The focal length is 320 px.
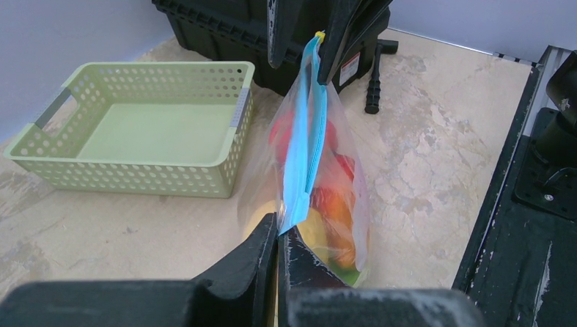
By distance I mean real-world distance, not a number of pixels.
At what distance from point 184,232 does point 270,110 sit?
0.245 m

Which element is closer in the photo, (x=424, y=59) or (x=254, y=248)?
(x=254, y=248)

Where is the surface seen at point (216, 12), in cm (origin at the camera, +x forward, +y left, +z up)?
(51.8, 11.6, 24.4)

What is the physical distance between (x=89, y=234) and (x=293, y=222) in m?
0.400

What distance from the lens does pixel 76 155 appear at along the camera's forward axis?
50.7 centimetres

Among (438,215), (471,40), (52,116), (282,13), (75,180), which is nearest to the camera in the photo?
(282,13)

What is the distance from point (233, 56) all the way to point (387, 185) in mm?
354

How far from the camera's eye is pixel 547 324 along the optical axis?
301mm

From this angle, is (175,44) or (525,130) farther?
(175,44)

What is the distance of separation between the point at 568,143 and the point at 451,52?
1.019 feet

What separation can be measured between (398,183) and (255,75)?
0.308 m

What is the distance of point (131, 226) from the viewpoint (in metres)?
0.419

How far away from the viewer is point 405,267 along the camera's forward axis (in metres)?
0.358

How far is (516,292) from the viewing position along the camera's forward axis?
12.81 inches

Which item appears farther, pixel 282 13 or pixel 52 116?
pixel 52 116

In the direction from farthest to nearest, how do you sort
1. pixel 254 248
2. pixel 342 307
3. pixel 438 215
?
pixel 438 215 > pixel 254 248 > pixel 342 307

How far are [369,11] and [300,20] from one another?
0.781ft

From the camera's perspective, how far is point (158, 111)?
0.560 metres

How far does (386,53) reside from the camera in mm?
625

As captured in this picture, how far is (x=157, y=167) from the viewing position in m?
0.381

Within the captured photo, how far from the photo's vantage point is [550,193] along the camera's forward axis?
1.278 ft

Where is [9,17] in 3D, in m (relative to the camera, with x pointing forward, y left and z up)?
(0.510, 0.439, 0.230)

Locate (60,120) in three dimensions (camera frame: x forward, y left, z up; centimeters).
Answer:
(50.7, 36.2, 6.8)
